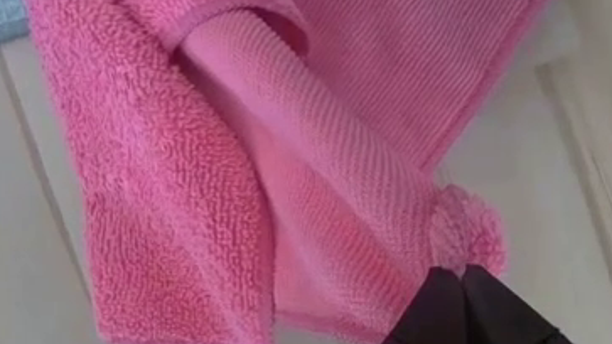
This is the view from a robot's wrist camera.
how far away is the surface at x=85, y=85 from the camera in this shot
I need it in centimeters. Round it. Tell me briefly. The distance between the lens and the surface at x=85, y=85 is 21 cm.
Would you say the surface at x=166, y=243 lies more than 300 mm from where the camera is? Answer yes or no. No
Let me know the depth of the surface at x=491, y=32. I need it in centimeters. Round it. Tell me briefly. Along the camera's viewing axis, the surface at x=491, y=32 is 20 cm out.
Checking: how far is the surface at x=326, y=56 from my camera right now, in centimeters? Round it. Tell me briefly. The surface at x=326, y=56 is at a depth of 21 cm.
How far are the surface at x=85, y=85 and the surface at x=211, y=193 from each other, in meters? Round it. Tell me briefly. Between the surface at x=85, y=85 and the surface at x=211, y=193, the distance is 0.06 m.
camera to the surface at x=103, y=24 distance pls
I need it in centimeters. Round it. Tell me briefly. Measured from the camera, the surface at x=103, y=24 is 20 cm away.
